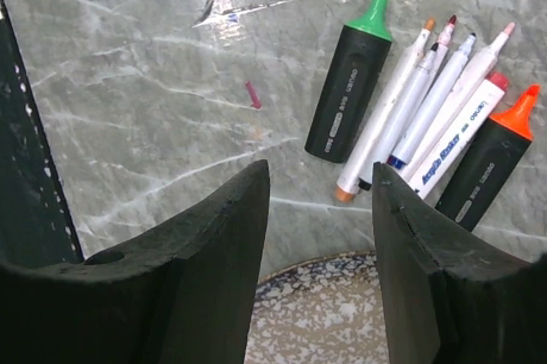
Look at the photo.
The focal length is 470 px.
Which is nearer the gripper: the green-tipped highlighter, or the speckled plate at pixel [316, 349]? -> green-tipped highlighter
